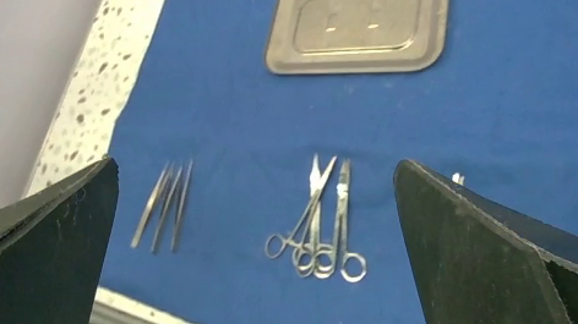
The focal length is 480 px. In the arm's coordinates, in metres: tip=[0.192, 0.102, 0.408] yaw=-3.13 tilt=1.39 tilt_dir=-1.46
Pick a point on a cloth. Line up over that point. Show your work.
Cloth: at (525, 106)
Spot straight below the gripper: (463, 303)
Offset right in the picture ~ 0.096 m
Offset up in the picture ~ 0.181 m
Picture right, in the arm's axes = (cos(yaw), sin(yaw)) = (cos(-3.13), sin(-3.13)) = (-1.000, -0.012)
Picture up, in the arm's axes = (-sin(yaw), cos(yaw)) = (0.012, -1.000)
Move = offset right * picture right + offset up * picture up = 0.096 * (-1.000, -0.012) + 0.181 * (0.012, -1.000) = (-0.094, -0.182) m
Target = tip + move = (0.192, 0.102) + (-0.094, -0.182) = (0.098, -0.080) m
Length of the move = sqrt((-0.094)**2 + (-0.182)**2) = 0.205 m
Lined up before the move (within 0.02 m)? 0.205 >= 0.02, so no
